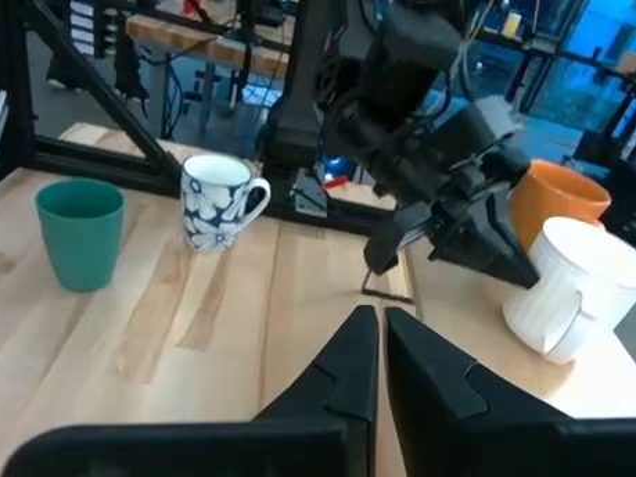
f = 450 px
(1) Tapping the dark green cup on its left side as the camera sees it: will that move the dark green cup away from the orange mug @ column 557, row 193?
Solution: No.
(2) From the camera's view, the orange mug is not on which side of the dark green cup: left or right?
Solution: Left.
